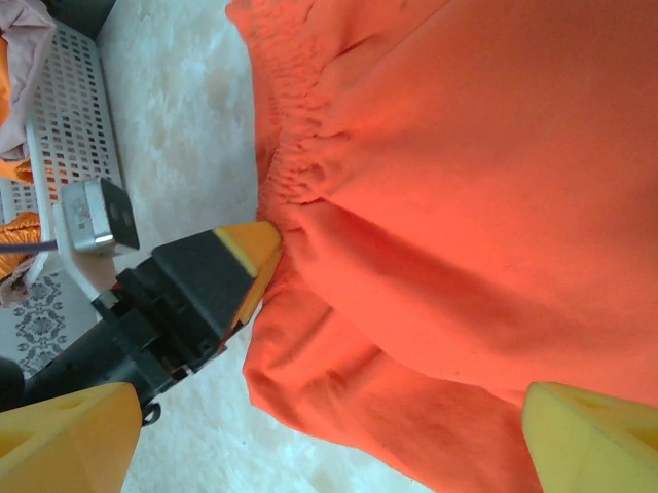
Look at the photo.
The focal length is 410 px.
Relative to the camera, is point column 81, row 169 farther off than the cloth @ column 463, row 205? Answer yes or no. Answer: Yes
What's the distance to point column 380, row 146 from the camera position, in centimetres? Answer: ~19.2 cm
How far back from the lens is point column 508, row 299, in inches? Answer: ~6.3 in
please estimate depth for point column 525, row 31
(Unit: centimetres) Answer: ~15.0 cm
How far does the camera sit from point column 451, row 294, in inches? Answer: ~6.8 in
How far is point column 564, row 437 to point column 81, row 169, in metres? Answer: ~0.546 m
